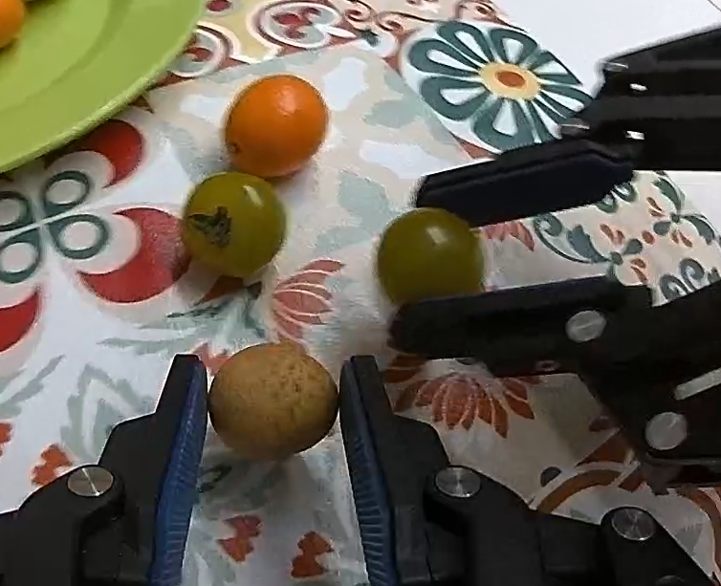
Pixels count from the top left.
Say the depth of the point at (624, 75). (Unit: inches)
It's roughly 5.7 in from the lens.

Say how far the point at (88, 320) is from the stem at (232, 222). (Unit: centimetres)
Best guess: 5.0 cm.

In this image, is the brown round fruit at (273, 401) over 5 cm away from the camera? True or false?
True.

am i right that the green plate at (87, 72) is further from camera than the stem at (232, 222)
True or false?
True.

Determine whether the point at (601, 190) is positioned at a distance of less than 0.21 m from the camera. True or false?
True.

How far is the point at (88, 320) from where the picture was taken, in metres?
Somewhere near 0.150 m.

